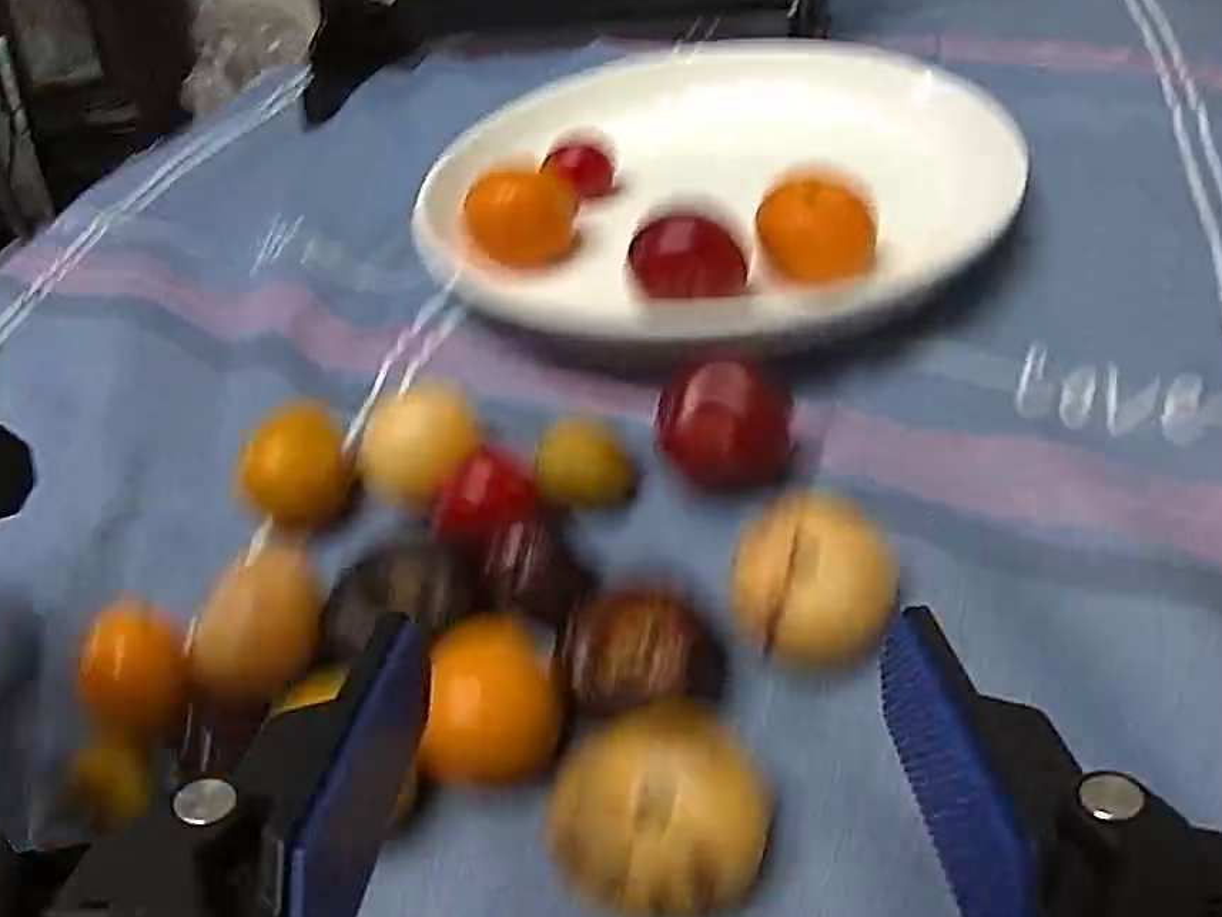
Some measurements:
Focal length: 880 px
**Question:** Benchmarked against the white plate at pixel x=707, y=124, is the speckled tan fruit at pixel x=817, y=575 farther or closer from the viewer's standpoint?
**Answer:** Closer.

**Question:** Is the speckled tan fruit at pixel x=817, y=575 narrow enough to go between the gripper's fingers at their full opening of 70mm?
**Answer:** Yes.

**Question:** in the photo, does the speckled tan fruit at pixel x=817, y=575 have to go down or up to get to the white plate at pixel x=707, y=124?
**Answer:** Up.

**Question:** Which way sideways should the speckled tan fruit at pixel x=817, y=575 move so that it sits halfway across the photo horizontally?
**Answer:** Left.

